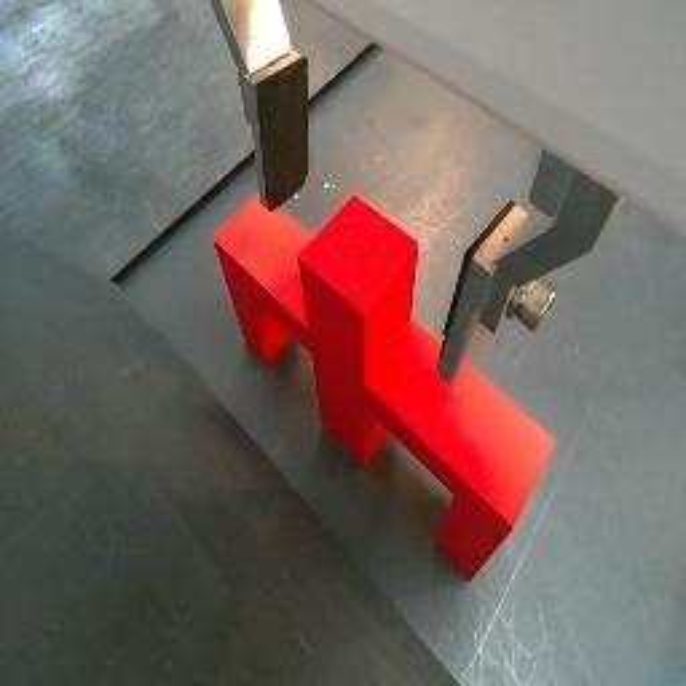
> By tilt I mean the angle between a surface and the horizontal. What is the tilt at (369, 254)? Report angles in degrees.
1 degree.
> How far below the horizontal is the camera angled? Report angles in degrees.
56 degrees.
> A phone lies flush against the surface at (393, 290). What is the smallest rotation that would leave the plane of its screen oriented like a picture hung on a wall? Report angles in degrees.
2 degrees.
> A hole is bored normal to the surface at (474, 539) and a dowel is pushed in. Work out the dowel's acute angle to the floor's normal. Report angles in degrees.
89 degrees.
